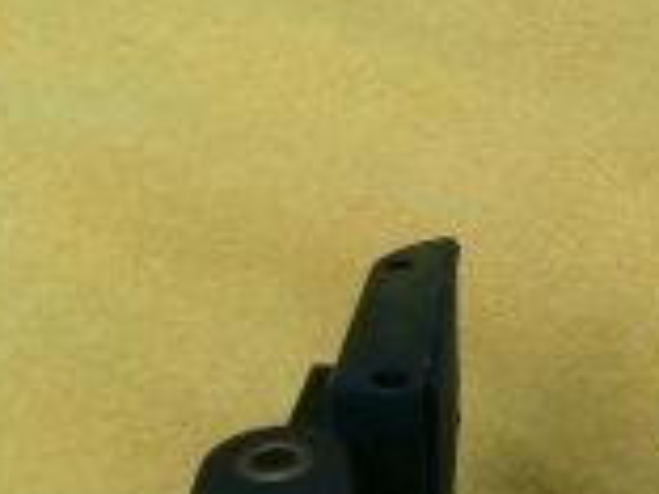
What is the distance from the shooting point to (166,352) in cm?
14.1

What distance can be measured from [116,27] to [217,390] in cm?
7.8

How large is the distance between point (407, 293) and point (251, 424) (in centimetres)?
5.1

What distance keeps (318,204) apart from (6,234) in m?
0.048

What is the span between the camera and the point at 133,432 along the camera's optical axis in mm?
135

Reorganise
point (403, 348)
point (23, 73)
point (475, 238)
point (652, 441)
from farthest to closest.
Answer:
point (23, 73), point (475, 238), point (652, 441), point (403, 348)

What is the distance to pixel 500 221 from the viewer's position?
0.492 feet

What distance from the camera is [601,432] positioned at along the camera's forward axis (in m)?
0.128

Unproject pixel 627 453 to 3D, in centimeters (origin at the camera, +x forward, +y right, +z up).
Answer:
(12.6, 4.3, -3.0)

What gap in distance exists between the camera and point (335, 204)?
0.505ft

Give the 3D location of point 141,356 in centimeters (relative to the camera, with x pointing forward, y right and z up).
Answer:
(14.1, -2.7, -1.6)

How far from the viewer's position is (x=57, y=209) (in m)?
0.157

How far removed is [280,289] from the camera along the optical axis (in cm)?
14.6

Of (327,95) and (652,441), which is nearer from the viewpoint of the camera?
(652,441)

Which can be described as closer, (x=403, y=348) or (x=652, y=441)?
(x=403, y=348)

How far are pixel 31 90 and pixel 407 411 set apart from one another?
0.122 m

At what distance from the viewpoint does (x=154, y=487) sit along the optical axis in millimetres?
130

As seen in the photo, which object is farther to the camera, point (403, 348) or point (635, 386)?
point (635, 386)

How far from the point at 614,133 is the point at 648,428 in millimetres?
57

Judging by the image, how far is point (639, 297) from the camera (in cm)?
14.0

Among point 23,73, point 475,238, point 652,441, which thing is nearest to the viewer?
point 652,441

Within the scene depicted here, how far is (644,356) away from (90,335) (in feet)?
0.272

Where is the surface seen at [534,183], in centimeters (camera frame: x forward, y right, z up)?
(15.4, 3.5, 1.1)
